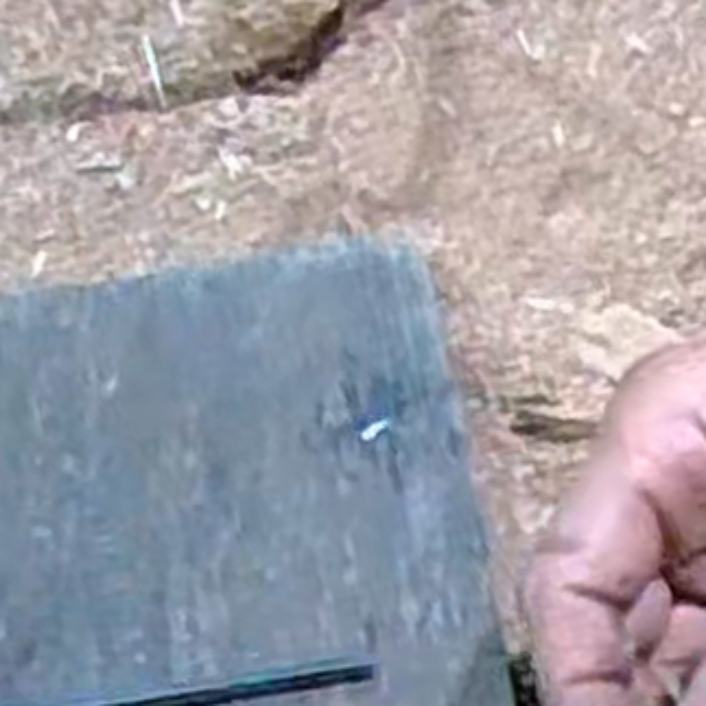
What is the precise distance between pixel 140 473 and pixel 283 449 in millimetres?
38

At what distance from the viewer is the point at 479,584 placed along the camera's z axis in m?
0.433

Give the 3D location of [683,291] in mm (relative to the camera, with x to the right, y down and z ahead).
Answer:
(102, -19, 512)

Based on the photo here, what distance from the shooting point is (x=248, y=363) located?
44.8cm

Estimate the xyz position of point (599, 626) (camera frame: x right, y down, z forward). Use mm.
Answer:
(45, 50, 303)

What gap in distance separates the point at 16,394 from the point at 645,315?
0.632 feet

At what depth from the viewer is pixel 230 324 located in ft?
1.483

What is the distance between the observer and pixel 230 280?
45.6 centimetres

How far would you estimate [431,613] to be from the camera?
42.9 cm

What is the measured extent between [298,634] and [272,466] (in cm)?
4.5

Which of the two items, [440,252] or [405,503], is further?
[440,252]

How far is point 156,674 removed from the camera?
0.418m

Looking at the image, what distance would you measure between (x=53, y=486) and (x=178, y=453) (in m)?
0.034

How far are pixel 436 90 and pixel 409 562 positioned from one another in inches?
6.90

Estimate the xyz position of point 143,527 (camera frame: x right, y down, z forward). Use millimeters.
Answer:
(-55, 46, 434)

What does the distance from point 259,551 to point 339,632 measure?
30 mm

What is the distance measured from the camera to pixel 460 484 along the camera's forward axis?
0.443 m

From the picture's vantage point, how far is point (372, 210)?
1.702ft

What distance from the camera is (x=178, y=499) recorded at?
0.436m

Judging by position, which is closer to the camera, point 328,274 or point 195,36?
point 328,274

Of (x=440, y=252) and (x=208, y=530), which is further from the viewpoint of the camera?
(x=440, y=252)
